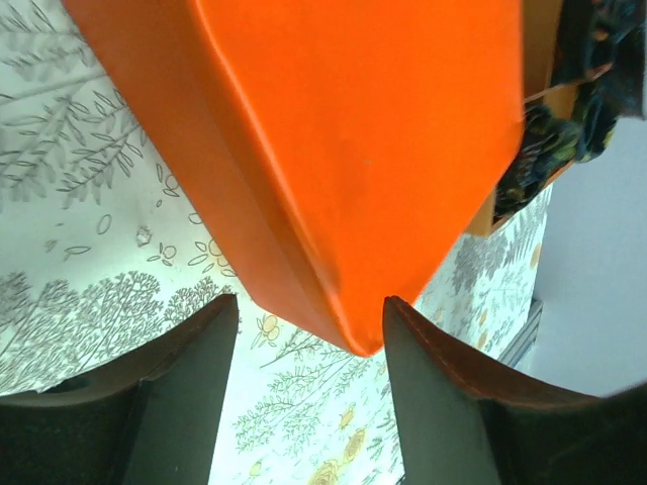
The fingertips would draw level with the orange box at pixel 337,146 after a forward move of 3 cm.
